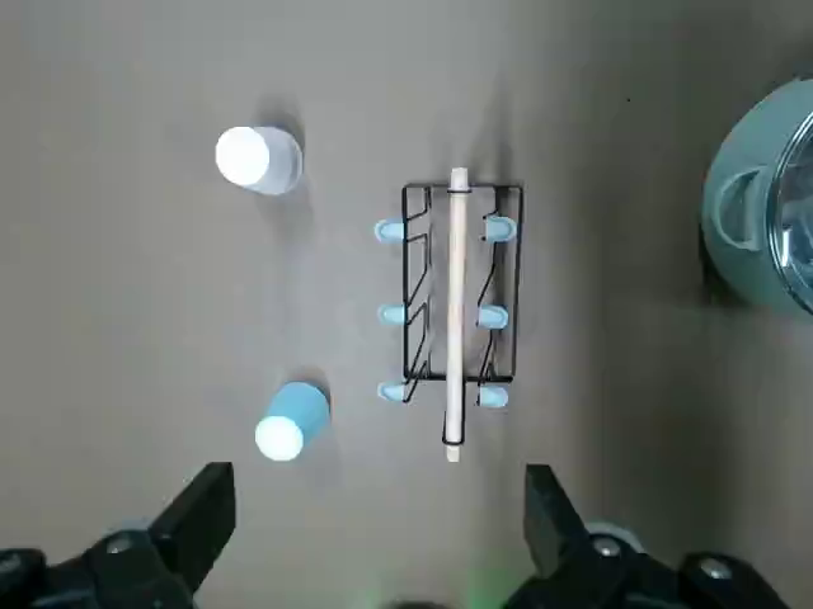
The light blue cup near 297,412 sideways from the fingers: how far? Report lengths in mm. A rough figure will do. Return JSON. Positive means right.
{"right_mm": -125}
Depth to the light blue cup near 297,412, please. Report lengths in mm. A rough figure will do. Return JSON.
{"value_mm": 562}
